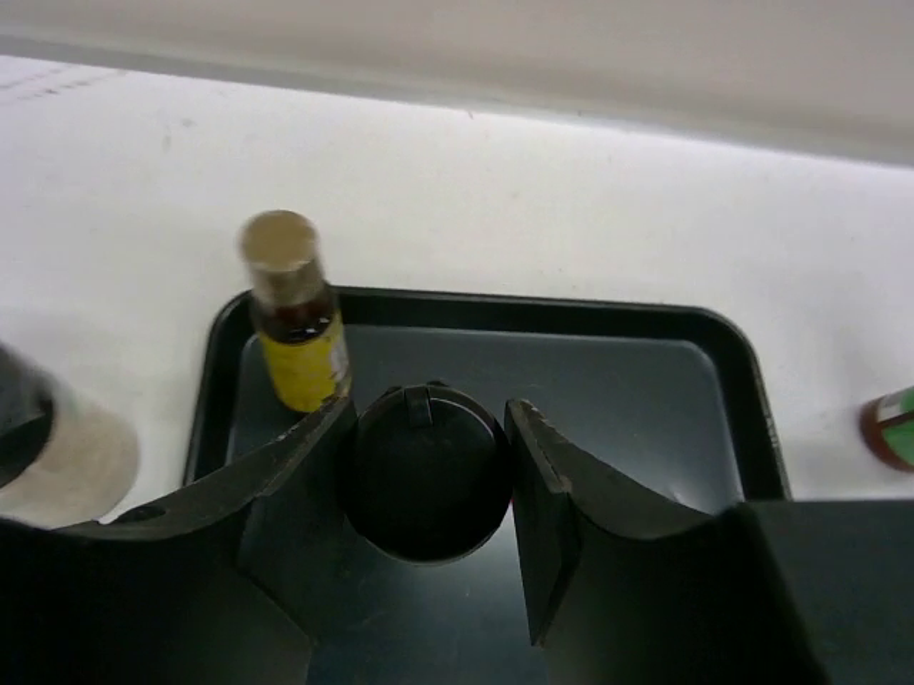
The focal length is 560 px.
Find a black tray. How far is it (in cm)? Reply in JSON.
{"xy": [651, 386], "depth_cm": 36.6}
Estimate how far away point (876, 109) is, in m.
0.46
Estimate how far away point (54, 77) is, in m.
0.41
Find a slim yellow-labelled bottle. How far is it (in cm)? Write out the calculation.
Pixel: (296, 317)
Edges: (255, 322), (337, 297)
Size in pixels = sqrt((337 - 255)**2 + (322 - 297)**2) = 86 px
Real size ~ 3.6 cm
Depth = focal length * real size / size in pixels = 560 * 3.6 / 86 = 23.4 cm
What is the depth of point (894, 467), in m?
0.36
